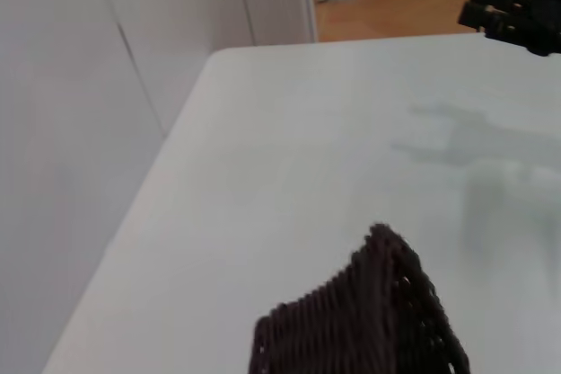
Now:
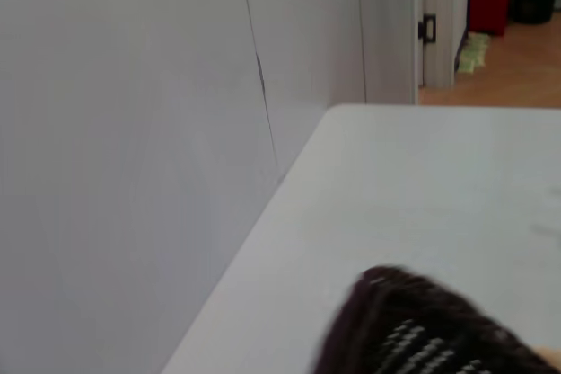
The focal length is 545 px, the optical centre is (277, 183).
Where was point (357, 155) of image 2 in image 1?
[239, 101]
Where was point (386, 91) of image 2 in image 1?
[276, 20]
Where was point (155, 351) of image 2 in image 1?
[53, 323]
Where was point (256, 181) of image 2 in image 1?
[138, 142]
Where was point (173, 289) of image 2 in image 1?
[62, 264]
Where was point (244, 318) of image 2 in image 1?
[138, 277]
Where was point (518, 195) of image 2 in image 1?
[380, 128]
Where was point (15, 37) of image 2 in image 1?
out of view
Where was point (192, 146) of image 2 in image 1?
[57, 126]
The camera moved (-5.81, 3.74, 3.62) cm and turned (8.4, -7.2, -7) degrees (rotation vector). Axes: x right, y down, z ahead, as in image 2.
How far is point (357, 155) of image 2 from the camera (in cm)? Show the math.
Same point in image 1: (239, 101)
Lens distortion: small
With the camera's turn undone = (239, 101) rotated by (-8.4, 7.2, 7) degrees = (313, 182)
Parallax in x = 313 - 357 = -44 px
Pixels from centre = 313 - 277 = 36 px
Depth = (focal length × move right - pixels from centre × move ahead) / parallax = (545 × (-5.81) - 36 × 3.62) / (-44) = (-3166.45 - 130.32) / (-44) = -3296.77 / (-44) = 74.9 cm
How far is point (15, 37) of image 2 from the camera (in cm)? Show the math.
Same point in image 1: out of view, so can't triangulate
Estimated depth ≈ 31.7 cm
